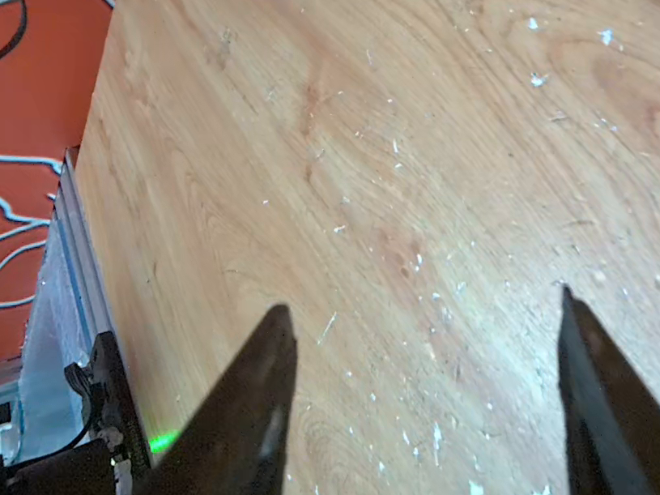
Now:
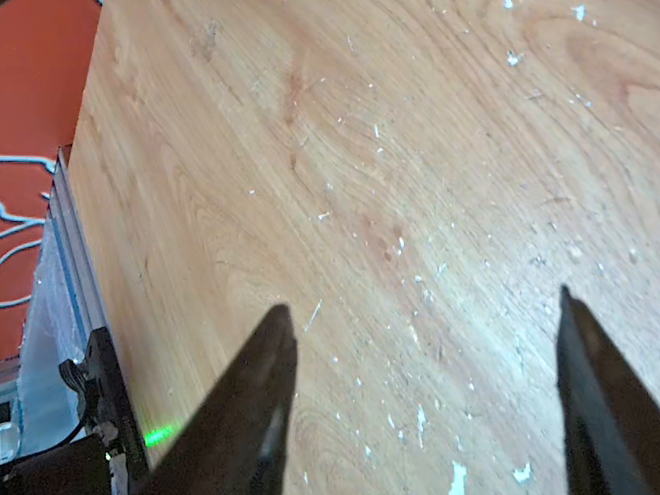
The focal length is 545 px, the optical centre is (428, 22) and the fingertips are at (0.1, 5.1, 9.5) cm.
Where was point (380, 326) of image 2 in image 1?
[396, 342]
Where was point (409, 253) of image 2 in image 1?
[427, 269]
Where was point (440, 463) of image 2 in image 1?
[456, 482]
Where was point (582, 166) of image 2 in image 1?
[607, 190]
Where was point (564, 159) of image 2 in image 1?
[588, 182]
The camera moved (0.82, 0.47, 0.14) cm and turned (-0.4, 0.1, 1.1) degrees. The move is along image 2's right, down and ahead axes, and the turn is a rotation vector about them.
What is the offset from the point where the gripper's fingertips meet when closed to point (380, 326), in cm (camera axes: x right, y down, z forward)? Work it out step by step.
Match in image 1: (396, 342)
Lens distortion: small
With the camera's turn undone = (396, 342) rotated by (0.4, -0.1, -1.1) degrees = (401, 337)
Parallax in x = 401 - 380 = 21 px
Pixels from centre = 401 - 428 = -27 px
Depth = (focal length * move right - pixels from centre * move ahead) / parallax = (545 * 0.82 - (-27) * 0.14) / 21 = (446.9 - (-3.78)) / 21 = 450.68 / 21 = 21.5 cm
Right of the camera ~ -1.9 cm
Down from the camera ~ 11.2 cm
From the fingertips = (right, down, depth) - fingertips = (-1.9, 11.2, 21.5) - (0.1, 5.1, 9.5) = (-2.0, 6.1, 12.0) cm
Is that point where the fingertips would close? no
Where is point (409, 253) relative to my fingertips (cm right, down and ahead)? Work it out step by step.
Match in image 1: (427, 269)
Lens distortion: small
With the camera's turn undone = (427, 269) rotated by (0.4, -0.1, -1.1) degrees = (431, 264)
Parallax in x = 431 - 409 = 22 px
Pixels from centre = 431 - 428 = 3 px
Depth = (focal length * move right - pixels from centre * move ahead) / parallax = (545 * 0.82 - 3 * 0.14) / 22 = (446.9 - 0.42) / 22 = 446.48 / 22 = 20.3 cm
Right of the camera ~ -0.7 cm
Down from the camera ~ 8.0 cm
From the fingertips = (right, down, depth) - fingertips = (-0.7, 8.0, 20.3) - (0.1, 5.1, 9.5) = (-0.8, 2.9, 10.8) cm
Is that point where the fingertips would close? no
